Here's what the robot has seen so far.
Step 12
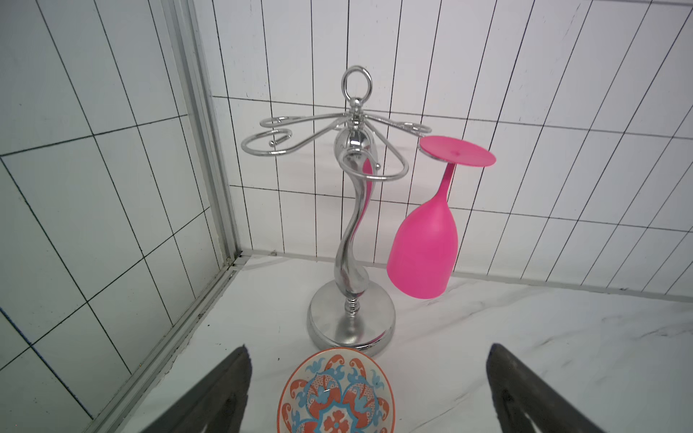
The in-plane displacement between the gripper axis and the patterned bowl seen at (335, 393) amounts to 28 millimetres to the left and 228 millimetres down.
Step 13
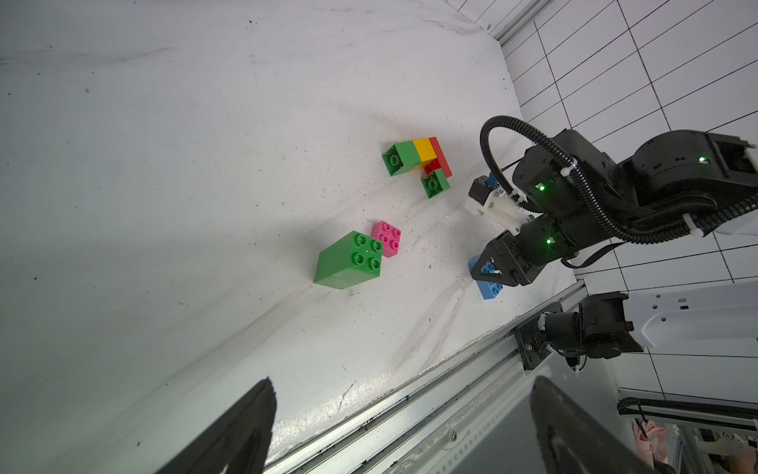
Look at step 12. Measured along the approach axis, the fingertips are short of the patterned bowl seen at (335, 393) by 113 millimetres.
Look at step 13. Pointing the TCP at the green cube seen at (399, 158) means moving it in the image up.
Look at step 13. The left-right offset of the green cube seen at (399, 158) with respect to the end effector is 12 millimetres to the right.
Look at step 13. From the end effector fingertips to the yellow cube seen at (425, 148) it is 348 millimetres.
